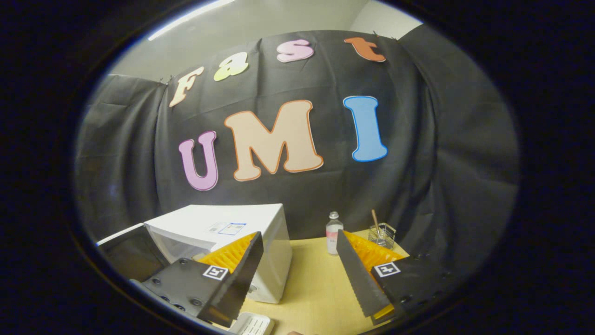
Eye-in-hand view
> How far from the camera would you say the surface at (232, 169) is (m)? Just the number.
0.569
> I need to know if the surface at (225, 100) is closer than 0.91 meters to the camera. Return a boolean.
True
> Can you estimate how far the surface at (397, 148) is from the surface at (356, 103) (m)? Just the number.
0.261
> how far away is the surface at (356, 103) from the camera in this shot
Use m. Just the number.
0.500
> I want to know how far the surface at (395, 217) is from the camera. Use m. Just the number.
0.545
